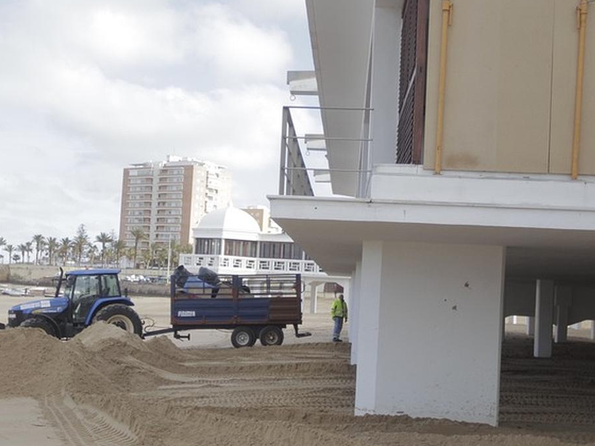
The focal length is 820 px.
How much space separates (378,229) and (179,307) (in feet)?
50.6

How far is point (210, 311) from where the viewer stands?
2409cm

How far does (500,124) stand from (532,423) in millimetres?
4828

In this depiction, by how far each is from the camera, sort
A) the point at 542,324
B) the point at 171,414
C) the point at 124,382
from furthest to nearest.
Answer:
the point at 542,324
the point at 124,382
the point at 171,414

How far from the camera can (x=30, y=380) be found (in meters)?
13.4

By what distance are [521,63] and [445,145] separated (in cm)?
113

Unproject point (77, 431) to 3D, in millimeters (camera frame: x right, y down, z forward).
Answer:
(-2697, 2566, 9954)

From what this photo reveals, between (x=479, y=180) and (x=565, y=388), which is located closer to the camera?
(x=479, y=180)

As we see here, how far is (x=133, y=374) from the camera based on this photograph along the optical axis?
15489 millimetres

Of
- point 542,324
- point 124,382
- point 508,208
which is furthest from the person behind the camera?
point 542,324

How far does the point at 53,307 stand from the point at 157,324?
44.3 ft

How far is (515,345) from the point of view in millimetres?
29965

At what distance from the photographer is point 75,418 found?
10876 millimetres

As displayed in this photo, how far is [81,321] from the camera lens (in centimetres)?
2137

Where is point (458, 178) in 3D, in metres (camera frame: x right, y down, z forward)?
(1.64, -0.45, 8.56)

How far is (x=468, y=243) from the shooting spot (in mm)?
9865

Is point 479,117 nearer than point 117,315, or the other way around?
point 479,117

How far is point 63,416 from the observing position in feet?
36.4

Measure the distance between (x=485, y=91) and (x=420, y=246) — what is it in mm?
2147

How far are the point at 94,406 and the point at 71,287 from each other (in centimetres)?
1049

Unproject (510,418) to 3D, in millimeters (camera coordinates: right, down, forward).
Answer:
(3004, 2767, 11799)

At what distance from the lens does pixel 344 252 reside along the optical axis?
16072mm

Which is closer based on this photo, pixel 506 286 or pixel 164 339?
pixel 164 339
